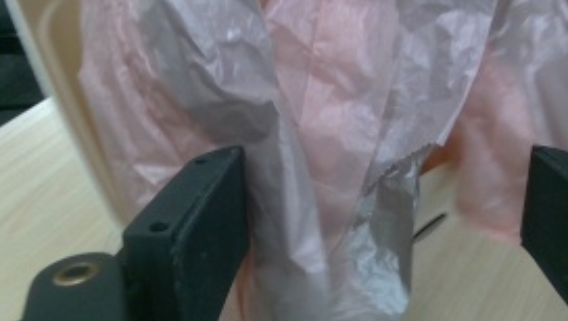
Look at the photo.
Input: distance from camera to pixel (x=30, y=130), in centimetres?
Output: roughly 51cm
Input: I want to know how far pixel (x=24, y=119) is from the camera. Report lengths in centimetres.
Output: roughly 52cm
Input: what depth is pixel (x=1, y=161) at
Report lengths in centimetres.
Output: roughly 49cm
